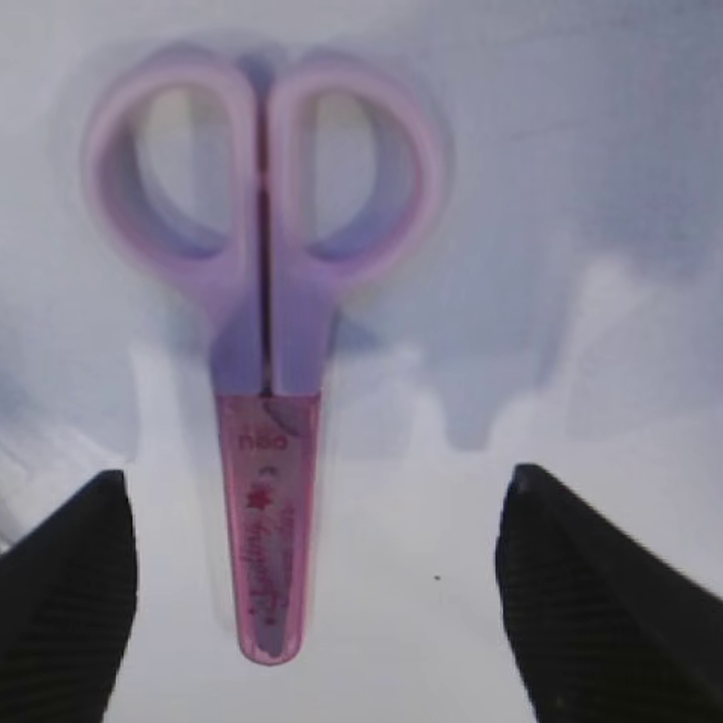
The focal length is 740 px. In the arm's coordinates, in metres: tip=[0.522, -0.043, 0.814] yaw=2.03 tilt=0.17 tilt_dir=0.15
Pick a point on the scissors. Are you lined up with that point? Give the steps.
Scissors: pixel (267, 392)
Spot straight below the gripper: (315, 437)
Gap right in the picture ≈ -0.009 m
Gap up in the picture ≈ 0.010 m
Picture right, in the arm's axes = (cos(yaw), sin(yaw)) = (cos(2.03), sin(2.03)) = (-0.443, 0.896)
Picture up, in the arm's axes = (-sin(yaw), cos(yaw)) = (-0.896, -0.443)
Move = gap right × picture right + gap up × picture up = -0.009 × (-0.443, 0.896) + 0.010 × (-0.896, -0.443) = (-0.005, -0.012) m
Target = tip + move = (0.522, -0.043) + (-0.005, -0.012) = (0.517, -0.055) m
Distance to move = √((-0.005)² + (-0.012)²) = 0.013 m
Lined up (within 0.02 m)? 0.013 < 0.02, so yes
